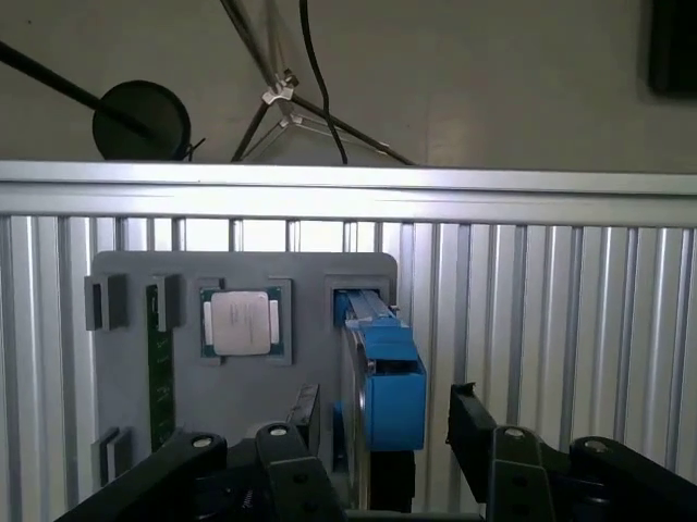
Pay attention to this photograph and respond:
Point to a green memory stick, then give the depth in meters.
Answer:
(160, 370), 0.280 meters

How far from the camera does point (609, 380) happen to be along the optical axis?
30.5cm

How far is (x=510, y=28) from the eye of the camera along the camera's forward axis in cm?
108.1

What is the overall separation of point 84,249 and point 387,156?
0.84m

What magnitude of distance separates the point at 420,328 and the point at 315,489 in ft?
0.73

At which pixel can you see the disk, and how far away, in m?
[383,374], 0.143 m

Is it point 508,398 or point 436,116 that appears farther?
point 436,116

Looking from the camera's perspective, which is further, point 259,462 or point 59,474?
point 59,474

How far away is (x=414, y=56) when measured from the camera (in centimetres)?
107.1

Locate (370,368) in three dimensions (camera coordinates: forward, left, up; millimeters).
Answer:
(146, -8, -34)

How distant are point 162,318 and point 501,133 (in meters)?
1.03

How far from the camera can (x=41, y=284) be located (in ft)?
0.96

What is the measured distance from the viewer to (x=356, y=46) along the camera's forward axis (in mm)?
1065

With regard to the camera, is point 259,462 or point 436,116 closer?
point 259,462

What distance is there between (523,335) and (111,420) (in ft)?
0.96

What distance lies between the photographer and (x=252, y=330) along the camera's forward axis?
0.915 ft

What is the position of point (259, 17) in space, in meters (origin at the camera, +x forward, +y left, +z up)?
(1.054, 0.218, 0.615)

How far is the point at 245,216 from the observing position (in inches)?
11.60

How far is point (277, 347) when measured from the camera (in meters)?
0.28
